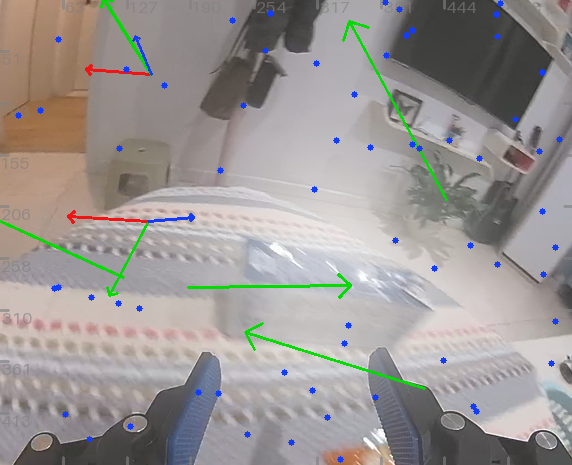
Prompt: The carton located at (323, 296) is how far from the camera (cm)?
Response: roughly 20 cm

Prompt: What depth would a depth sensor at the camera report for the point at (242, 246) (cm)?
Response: roughly 29 cm

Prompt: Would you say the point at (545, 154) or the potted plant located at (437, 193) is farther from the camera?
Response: the point at (545, 154)

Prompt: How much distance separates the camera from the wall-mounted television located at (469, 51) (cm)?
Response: roughly 143 cm

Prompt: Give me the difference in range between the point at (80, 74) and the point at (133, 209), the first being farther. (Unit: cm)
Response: roughly 209 cm

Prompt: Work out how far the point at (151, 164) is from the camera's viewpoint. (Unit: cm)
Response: roughly 128 cm

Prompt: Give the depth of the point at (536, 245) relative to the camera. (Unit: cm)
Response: roughly 207 cm

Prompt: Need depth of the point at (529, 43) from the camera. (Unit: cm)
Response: roughly 139 cm

